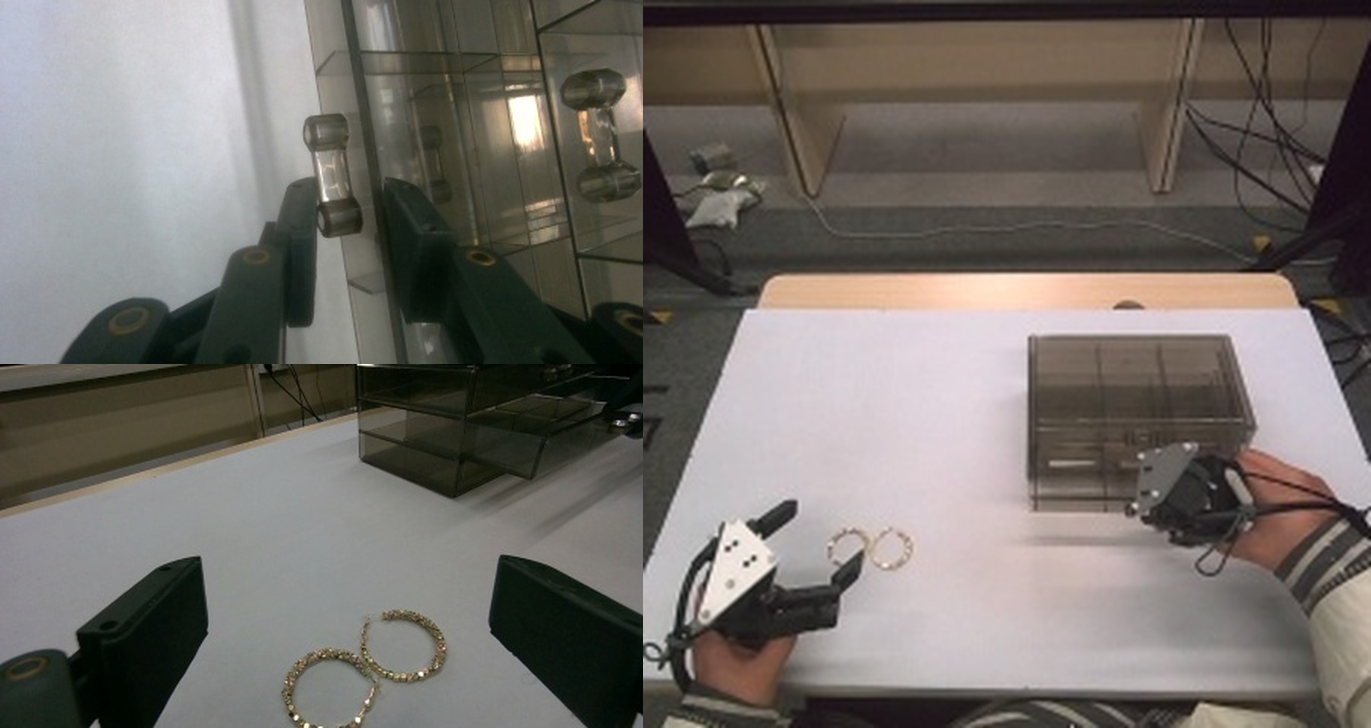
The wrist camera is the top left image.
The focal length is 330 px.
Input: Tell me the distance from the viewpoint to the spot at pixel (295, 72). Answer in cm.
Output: It's about 15.2 centimetres away.
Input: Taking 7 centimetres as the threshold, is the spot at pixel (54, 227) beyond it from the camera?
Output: yes
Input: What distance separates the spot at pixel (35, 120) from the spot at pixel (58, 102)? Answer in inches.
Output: approx 0.4 inches
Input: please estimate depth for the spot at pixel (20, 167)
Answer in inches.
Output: It's roughly 4.5 inches from the lens.
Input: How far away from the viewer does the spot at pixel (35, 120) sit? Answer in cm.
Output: The depth is 11.6 centimetres.
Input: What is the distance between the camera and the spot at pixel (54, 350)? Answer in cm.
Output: Somewhere near 11.4 centimetres.
